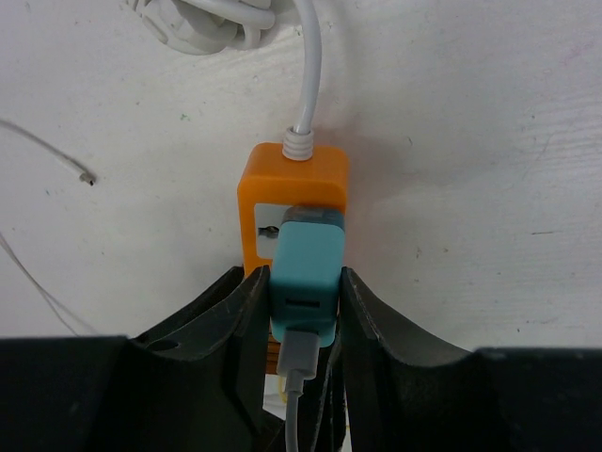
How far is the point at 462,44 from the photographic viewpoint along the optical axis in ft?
0.515

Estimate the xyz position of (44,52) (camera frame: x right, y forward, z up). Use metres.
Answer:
(-0.163, 0.226, 0.111)

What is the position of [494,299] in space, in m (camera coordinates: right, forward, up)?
(0.108, 0.213, -0.039)

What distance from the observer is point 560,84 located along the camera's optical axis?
15.3 centimetres

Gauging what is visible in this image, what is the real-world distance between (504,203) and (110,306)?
33.6 centimetres

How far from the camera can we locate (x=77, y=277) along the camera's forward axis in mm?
337

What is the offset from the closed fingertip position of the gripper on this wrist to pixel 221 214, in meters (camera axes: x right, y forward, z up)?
(-0.056, 0.097, 0.030)

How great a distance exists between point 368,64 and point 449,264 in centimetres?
11.6

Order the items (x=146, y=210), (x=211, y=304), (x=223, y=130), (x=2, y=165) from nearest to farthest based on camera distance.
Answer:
(x=223, y=130), (x=211, y=304), (x=146, y=210), (x=2, y=165)

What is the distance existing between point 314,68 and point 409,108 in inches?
2.02

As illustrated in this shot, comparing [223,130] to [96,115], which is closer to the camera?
[223,130]

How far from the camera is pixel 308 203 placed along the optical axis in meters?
0.162

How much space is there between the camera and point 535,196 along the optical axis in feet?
0.583

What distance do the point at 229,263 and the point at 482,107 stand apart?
0.609 feet

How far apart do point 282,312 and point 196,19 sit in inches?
5.24

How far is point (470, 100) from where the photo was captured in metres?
0.166

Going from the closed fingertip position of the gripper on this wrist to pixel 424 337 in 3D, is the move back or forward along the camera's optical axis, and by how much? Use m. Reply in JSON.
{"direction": "back", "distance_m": 0.070}

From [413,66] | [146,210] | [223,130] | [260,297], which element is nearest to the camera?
[260,297]

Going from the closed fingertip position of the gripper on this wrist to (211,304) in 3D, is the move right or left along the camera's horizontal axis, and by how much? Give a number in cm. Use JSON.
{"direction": "left", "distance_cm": 6.1}

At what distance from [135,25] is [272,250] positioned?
0.475ft

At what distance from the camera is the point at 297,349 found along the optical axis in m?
0.134

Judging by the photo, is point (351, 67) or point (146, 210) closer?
point (351, 67)

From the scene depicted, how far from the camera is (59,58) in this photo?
0.739 feet

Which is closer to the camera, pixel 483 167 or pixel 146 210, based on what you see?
pixel 483 167

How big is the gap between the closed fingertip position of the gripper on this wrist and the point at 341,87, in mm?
96

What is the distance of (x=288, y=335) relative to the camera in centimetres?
13.9

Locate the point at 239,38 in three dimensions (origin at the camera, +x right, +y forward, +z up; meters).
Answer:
(-0.034, 0.181, 0.095)
